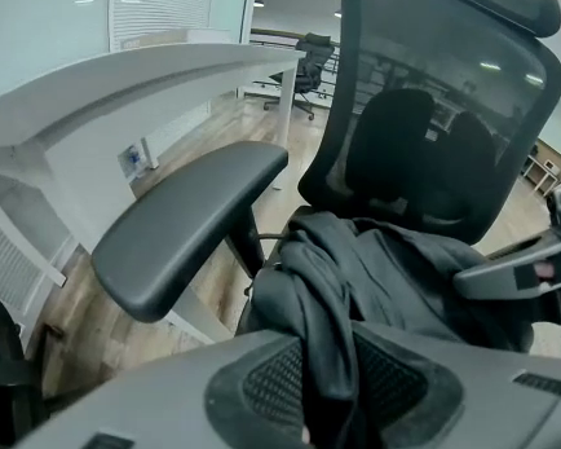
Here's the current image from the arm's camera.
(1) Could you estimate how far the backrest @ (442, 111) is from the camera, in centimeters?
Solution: It's 25.4cm away.
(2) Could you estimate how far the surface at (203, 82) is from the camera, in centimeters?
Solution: It's 18.3cm away.
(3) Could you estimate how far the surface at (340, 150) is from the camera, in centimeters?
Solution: It's 36.1cm away.
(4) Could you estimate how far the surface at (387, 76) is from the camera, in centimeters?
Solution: It's 26.7cm away.
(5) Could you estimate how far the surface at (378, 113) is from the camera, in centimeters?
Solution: It's 30.3cm away.
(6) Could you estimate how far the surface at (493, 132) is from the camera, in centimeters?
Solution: It's 22.2cm away.
